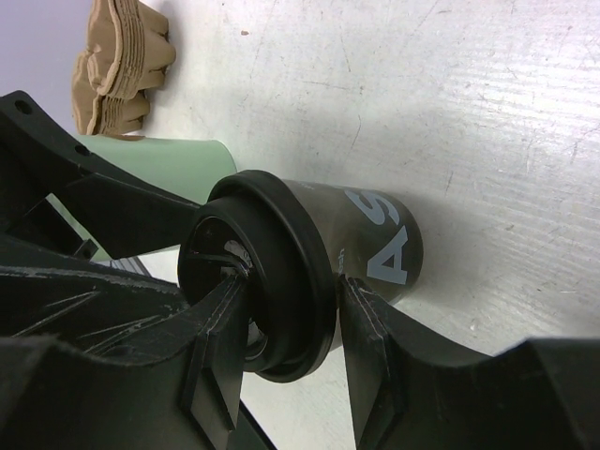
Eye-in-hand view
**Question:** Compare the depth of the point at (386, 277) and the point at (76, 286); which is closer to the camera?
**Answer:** point at (76, 286)

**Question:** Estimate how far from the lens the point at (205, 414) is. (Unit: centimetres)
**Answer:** 8.7

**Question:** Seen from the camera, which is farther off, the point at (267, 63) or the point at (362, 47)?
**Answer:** point at (267, 63)

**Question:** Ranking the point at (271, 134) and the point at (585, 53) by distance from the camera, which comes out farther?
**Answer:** point at (271, 134)

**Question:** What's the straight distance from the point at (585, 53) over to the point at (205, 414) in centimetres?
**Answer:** 17.8

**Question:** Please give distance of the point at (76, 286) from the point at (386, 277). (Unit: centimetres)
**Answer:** 13.2

